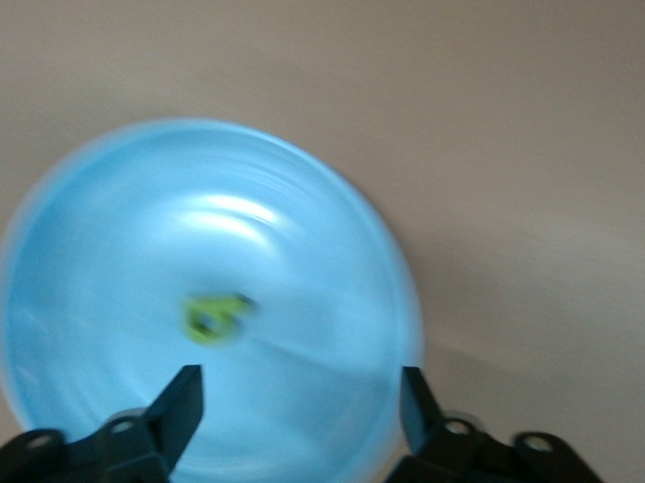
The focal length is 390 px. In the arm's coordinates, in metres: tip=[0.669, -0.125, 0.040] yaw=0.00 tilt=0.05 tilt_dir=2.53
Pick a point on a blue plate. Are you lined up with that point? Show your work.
Blue plate: pixel (186, 240)
Going straight down, the gripper lands at: (307, 365)
Offset right in the image: about -0.058 m
Offset up in the image: about 0.064 m
Image right, in the arm's axes = (cos(yaw), sin(yaw)) = (cos(0.00), sin(0.00)) = (1.000, 0.000)
Image up, in the arm's axes = (-sin(yaw), cos(yaw)) = (0.000, 1.000)
Move = offset right * image right + offset up * image up = -0.058 * (1.000, 0.000) + 0.064 * (0.000, 1.000) = (-0.058, 0.064) m
Goal = tip + move = (0.669, -0.125) + (-0.058, 0.064) = (0.611, -0.061) m
Distance to move = sqrt((-0.058)^2 + 0.064^2) = 0.086 m
Lined up (within 0.02 m)? 0.086 >= 0.02, so no
